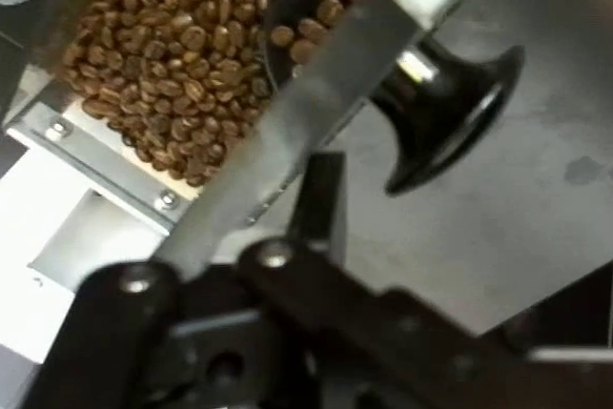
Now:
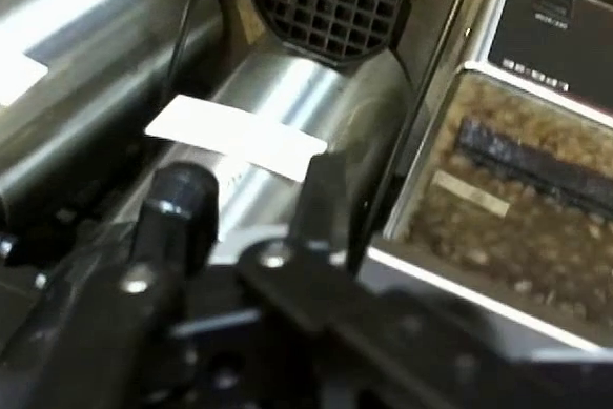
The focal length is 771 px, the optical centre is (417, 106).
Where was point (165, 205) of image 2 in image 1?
out of view
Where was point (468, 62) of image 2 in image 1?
out of view
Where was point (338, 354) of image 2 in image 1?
on the gripper
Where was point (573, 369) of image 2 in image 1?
on the gripper
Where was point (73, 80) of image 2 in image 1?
out of view
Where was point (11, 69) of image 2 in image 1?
out of view
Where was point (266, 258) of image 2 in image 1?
on the gripper
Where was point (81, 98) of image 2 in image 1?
out of view
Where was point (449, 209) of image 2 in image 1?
out of view
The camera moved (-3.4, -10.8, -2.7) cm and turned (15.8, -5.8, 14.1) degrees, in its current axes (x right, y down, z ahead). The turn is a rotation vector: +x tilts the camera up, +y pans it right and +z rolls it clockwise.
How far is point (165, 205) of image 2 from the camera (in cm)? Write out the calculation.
In image 1: out of view, so can't triangulate
Depth ~ 34.8 cm
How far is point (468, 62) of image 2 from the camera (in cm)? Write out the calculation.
In image 1: out of view, so can't triangulate
Depth ~ 36.3 cm
